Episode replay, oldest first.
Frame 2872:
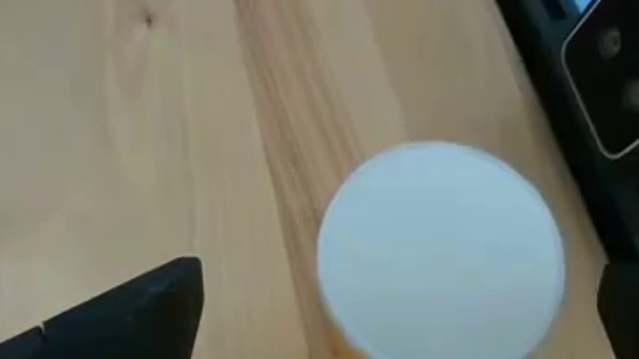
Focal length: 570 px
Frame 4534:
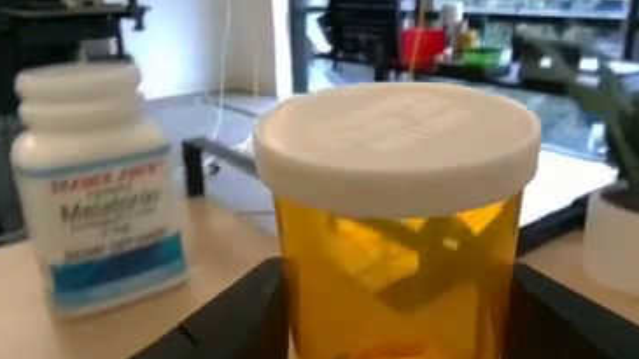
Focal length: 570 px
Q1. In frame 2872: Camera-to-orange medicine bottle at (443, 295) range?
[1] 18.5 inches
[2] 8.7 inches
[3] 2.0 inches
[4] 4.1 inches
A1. 4

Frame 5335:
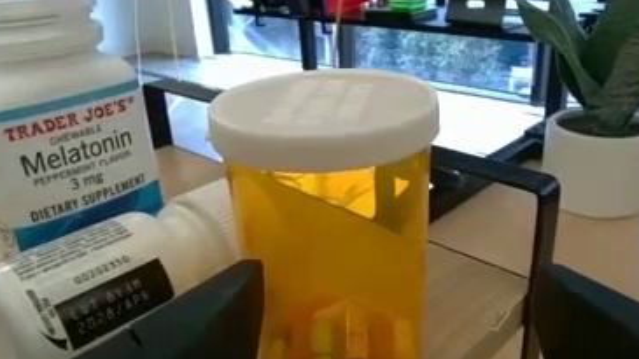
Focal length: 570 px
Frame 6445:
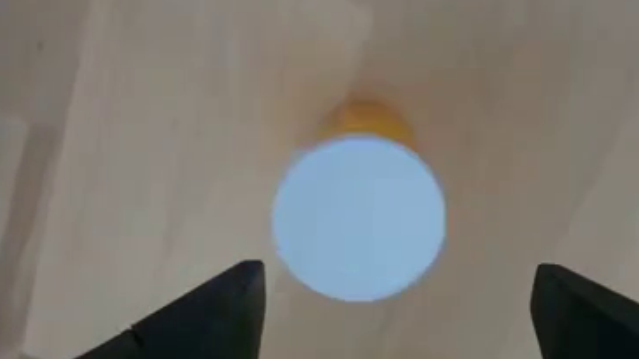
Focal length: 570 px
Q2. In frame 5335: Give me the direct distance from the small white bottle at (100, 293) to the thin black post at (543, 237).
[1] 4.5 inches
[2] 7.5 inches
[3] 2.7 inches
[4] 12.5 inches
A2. 1

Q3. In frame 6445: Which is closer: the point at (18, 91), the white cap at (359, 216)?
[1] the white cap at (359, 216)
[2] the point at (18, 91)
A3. 1

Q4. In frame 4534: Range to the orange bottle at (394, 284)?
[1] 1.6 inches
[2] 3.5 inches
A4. 2

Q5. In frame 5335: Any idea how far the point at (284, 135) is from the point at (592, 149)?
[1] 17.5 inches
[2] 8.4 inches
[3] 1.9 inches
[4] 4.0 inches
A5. 1

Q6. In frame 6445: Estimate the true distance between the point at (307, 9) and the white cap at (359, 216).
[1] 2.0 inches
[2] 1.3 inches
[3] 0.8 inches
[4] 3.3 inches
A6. 4

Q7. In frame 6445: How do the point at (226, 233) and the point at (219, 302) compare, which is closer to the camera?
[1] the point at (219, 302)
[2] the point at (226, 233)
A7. 1

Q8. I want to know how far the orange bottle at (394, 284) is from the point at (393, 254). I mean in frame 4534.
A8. 0.2 inches.

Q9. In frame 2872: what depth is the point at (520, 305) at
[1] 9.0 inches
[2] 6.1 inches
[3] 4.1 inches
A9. 3

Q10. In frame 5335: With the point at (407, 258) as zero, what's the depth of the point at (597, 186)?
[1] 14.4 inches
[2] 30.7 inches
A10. 1

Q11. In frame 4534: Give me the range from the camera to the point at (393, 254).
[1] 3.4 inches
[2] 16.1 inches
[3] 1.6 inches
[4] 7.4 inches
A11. 1

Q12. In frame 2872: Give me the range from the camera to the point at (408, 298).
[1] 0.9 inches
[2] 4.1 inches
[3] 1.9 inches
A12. 2

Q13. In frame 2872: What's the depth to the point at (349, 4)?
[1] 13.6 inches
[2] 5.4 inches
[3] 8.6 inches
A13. 3

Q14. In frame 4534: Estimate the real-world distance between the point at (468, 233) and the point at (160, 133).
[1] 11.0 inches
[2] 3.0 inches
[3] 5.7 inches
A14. 3

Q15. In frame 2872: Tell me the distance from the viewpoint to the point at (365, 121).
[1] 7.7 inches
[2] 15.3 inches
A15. 1

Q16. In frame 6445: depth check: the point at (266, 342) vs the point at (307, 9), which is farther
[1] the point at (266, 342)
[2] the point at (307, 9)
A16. 1

